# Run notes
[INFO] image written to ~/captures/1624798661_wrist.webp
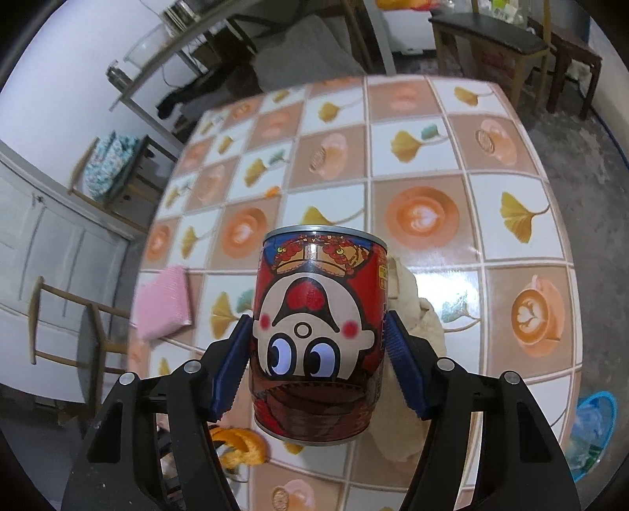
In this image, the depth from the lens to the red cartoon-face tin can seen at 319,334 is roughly 88 mm.
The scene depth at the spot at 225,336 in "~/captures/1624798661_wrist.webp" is 216 mm.
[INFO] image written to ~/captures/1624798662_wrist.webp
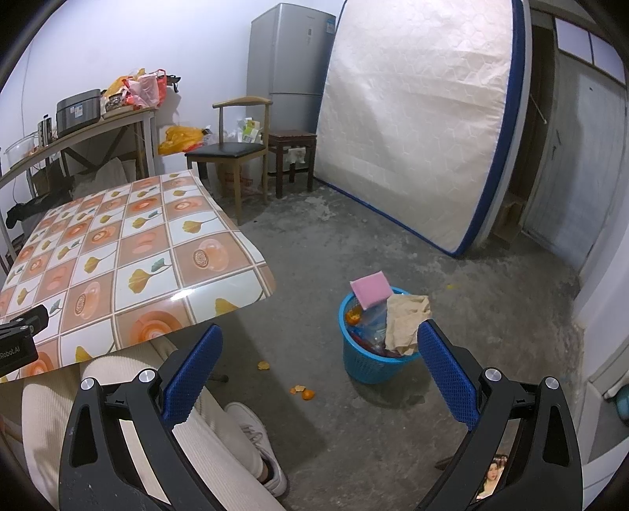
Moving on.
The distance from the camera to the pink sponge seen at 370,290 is 605 mm.
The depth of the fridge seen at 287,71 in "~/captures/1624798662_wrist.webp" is 1526 mm.
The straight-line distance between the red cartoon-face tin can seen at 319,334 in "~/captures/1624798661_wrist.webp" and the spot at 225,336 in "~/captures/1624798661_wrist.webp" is 166 mm.
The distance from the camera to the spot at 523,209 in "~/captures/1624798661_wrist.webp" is 149 mm.
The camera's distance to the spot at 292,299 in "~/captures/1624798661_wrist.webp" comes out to 93 mm.
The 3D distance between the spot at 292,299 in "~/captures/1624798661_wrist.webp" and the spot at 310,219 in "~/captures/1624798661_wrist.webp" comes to 142 mm.
